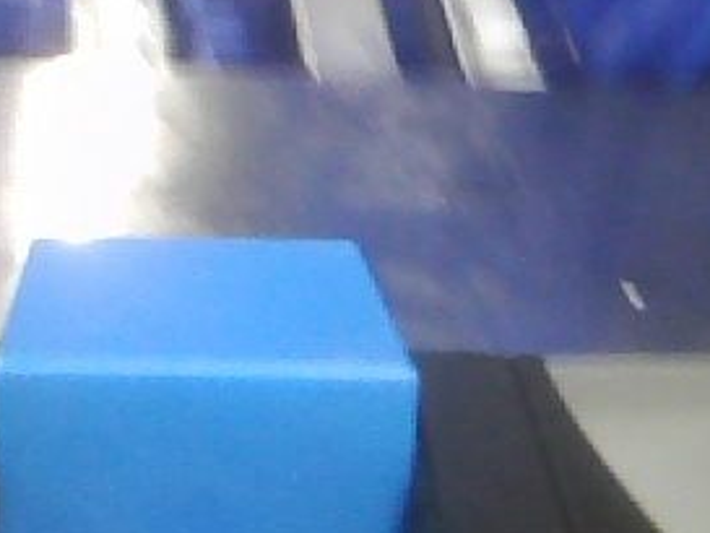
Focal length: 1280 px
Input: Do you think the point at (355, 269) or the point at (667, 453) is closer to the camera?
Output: The point at (355, 269).
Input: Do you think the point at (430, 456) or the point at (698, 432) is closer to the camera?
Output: The point at (430, 456).
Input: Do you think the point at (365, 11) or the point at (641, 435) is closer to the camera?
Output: The point at (641, 435).
